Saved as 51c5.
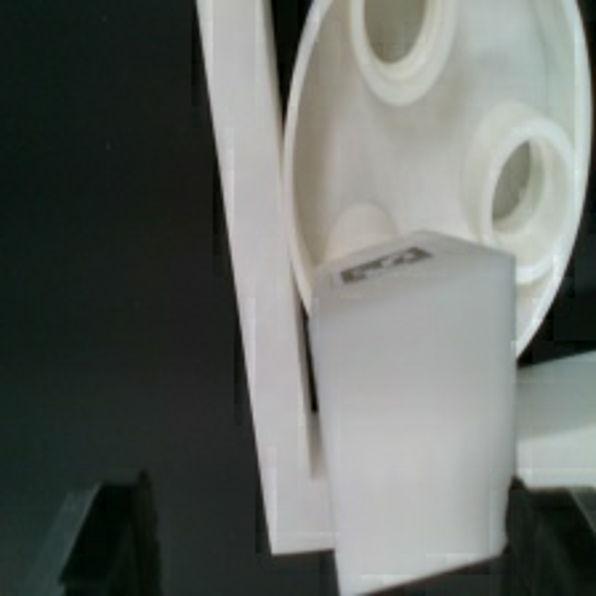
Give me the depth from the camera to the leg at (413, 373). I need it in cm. Roughly 7.6 cm from the viewpoint.
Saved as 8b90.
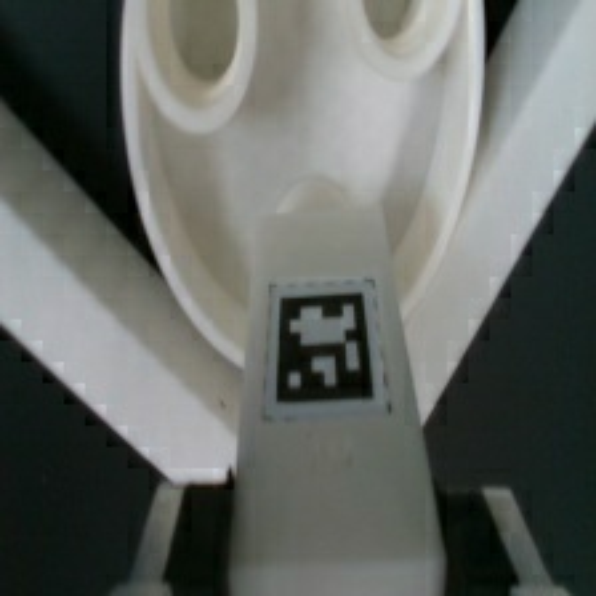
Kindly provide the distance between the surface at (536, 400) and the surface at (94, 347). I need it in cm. The distance is about 17.7 cm.
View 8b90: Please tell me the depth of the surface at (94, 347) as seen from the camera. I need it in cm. Maybe 13.1 cm.
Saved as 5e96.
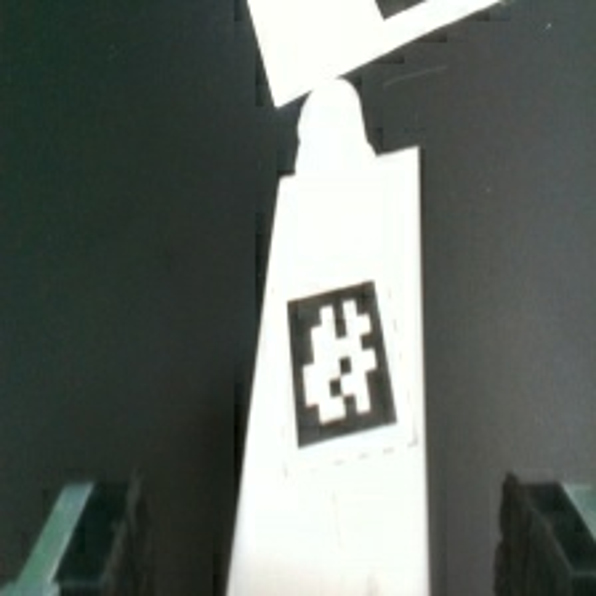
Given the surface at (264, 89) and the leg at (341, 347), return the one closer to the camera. It looks like the leg at (341, 347) is nearer.
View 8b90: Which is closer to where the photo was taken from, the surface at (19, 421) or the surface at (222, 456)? The surface at (222, 456) is the nearer one.
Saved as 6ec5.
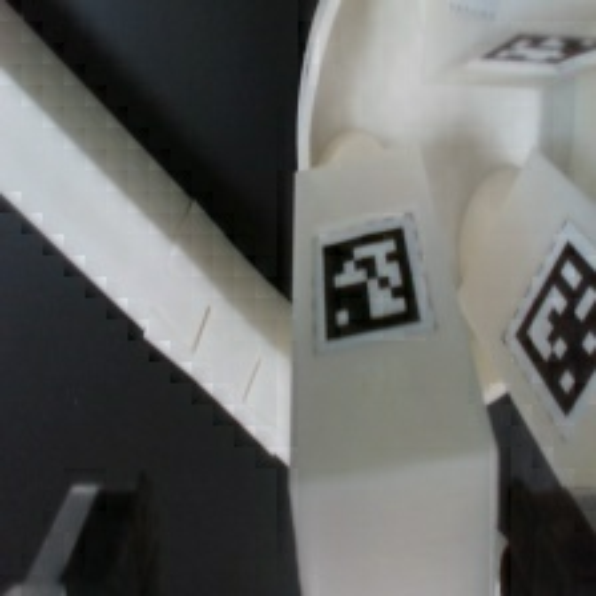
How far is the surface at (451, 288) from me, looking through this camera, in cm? Estimated at 9.2 cm.
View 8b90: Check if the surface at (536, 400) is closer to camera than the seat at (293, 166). no
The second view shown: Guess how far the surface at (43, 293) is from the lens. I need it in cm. Somewhere near 12.6 cm.
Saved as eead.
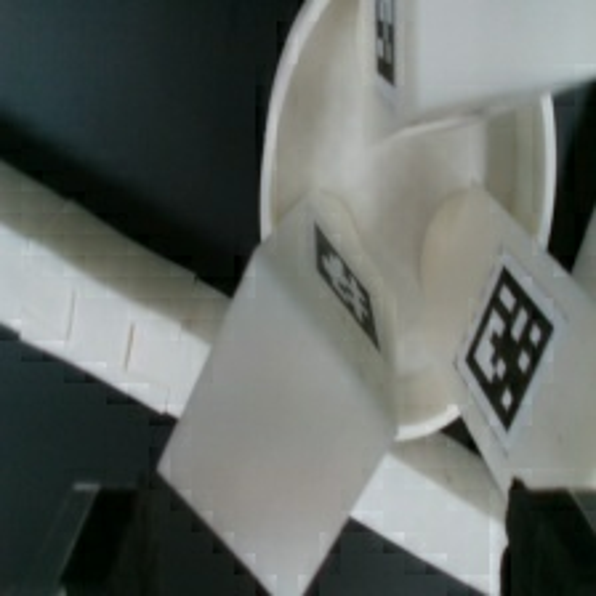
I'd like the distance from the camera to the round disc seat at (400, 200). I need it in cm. The camera is 16.6 cm from the round disc seat at (400, 200).
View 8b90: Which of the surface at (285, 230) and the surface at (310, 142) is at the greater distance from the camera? That's the surface at (310, 142).
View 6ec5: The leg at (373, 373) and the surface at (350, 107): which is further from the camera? The surface at (350, 107), I'd say.
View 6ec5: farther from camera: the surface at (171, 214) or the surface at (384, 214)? The surface at (171, 214) is deeper.
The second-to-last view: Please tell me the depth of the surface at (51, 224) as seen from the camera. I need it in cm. 13.0 cm from the camera.
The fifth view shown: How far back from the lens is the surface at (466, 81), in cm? I'd say 7.6 cm.
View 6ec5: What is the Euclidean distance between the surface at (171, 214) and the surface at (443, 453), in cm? About 10.4 cm apart.
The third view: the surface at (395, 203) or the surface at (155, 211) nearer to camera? The surface at (395, 203) is nearer.
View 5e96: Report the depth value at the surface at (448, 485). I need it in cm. About 11.5 cm.
